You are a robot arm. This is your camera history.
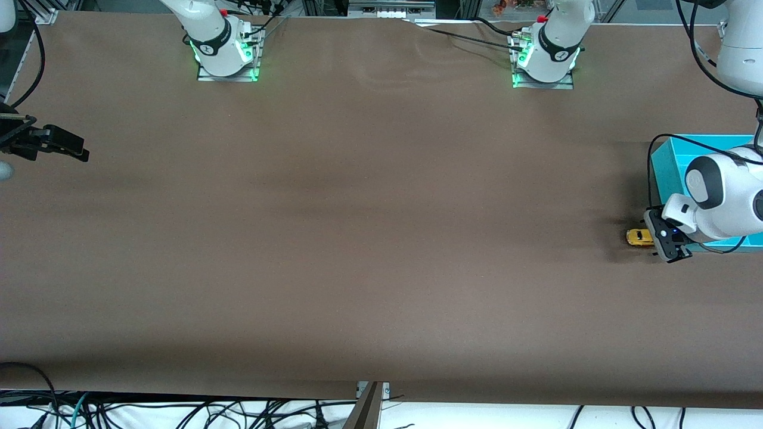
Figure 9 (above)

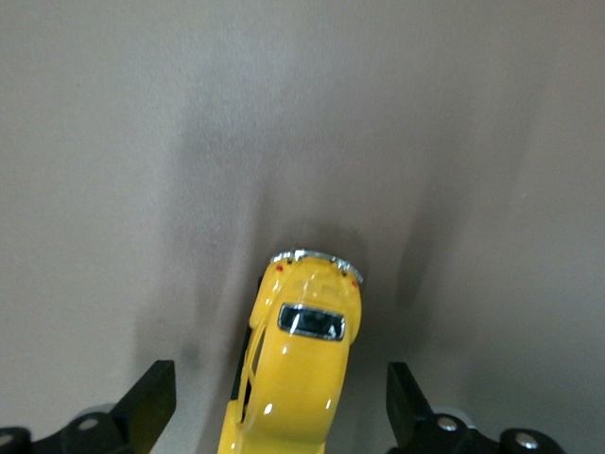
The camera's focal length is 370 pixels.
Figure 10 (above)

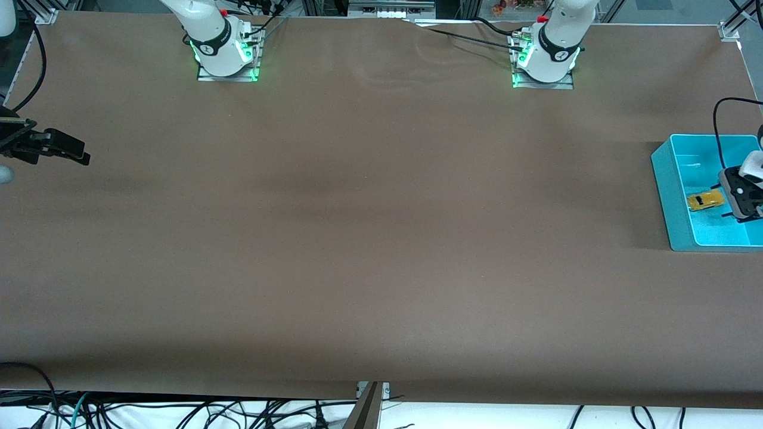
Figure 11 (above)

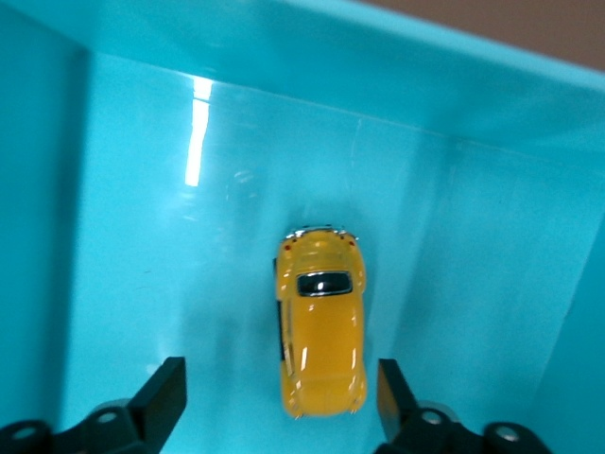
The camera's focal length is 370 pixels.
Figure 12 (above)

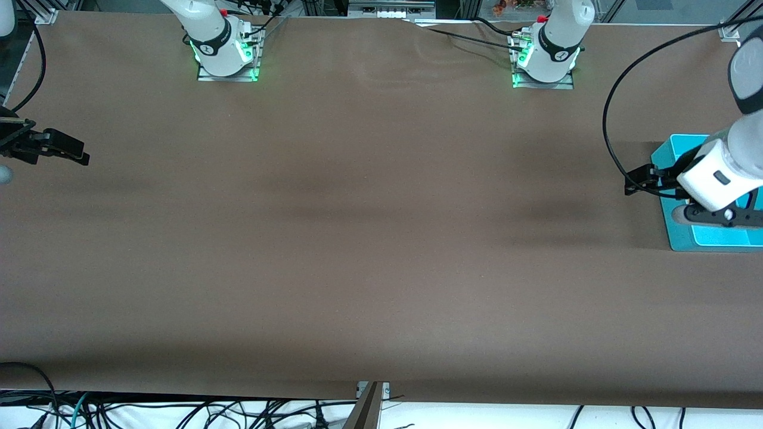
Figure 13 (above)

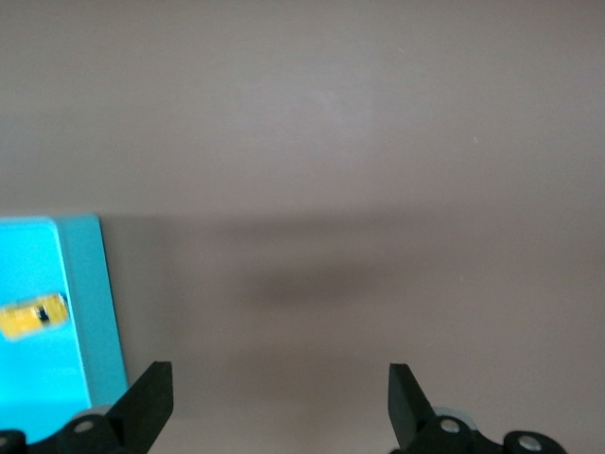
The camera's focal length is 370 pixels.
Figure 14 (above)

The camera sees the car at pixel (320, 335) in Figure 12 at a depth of 0.163 metres.
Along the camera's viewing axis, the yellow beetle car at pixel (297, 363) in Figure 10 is 0.128 metres out.
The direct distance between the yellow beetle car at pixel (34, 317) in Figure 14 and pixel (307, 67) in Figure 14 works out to 0.518 metres.
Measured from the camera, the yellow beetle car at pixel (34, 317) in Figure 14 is 0.520 metres away.
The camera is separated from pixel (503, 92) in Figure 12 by 0.110 metres.
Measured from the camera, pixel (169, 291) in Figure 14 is 0.547 metres away.
